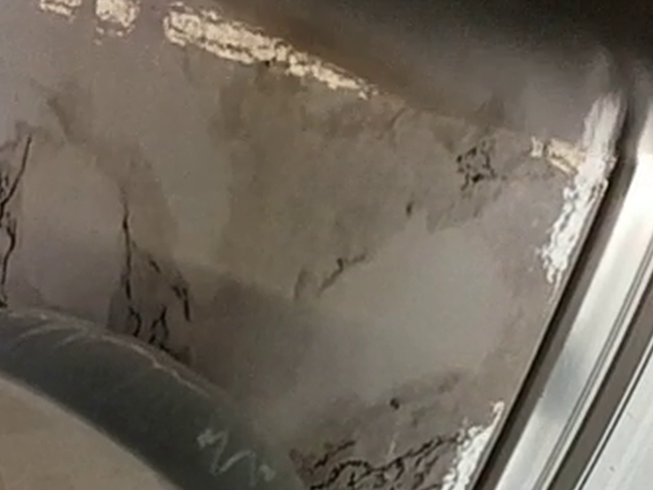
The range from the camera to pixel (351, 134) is 12 cm.
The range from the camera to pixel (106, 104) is 12 cm.
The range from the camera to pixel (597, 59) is 11 cm.
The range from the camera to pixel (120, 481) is 13 cm.
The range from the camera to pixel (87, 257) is 13 cm.
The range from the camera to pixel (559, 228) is 12 cm.
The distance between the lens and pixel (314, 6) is 11 cm.
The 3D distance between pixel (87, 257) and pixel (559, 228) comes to 9 cm.
